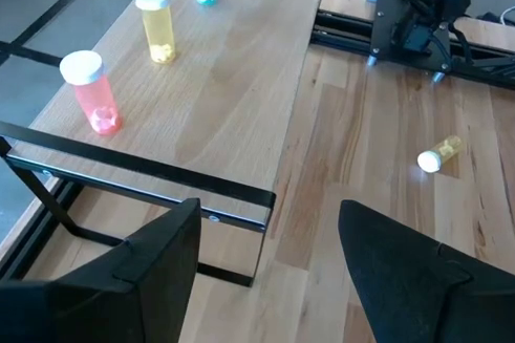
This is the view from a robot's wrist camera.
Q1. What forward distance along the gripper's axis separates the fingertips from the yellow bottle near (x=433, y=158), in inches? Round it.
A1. about 12 in

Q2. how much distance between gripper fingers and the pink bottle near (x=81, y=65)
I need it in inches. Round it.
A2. about 7 in

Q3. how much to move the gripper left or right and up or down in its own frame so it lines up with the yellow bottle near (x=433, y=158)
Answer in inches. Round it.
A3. 9 in right, then 4 in down

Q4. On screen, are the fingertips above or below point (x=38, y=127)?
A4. below

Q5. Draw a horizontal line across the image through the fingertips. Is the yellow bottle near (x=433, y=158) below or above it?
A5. above

